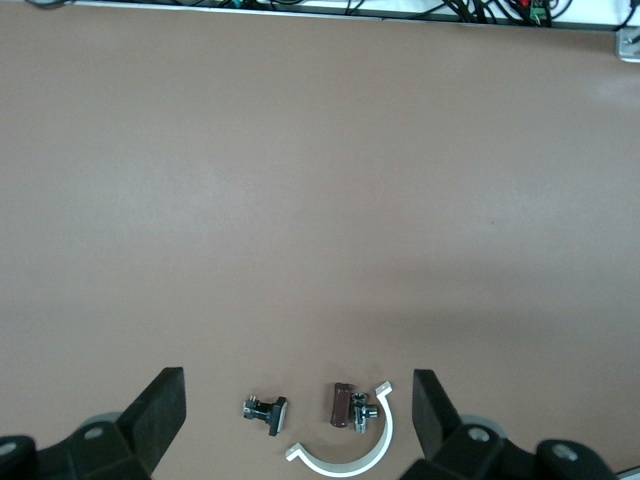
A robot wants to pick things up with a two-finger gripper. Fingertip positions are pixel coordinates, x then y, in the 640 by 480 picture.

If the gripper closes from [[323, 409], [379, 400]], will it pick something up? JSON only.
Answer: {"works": false, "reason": "slips"}

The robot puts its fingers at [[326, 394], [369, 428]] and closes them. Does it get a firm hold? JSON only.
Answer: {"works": true}

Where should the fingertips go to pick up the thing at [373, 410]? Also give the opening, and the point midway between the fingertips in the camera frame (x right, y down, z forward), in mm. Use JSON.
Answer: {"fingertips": [[346, 430], [361, 388]], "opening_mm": 73, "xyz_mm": [49, 263, 616]}

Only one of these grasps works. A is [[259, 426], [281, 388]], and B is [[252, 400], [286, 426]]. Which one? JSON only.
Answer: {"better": "A", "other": "slips"}

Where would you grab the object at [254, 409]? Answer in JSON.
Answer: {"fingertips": [[264, 434], [274, 392]]}

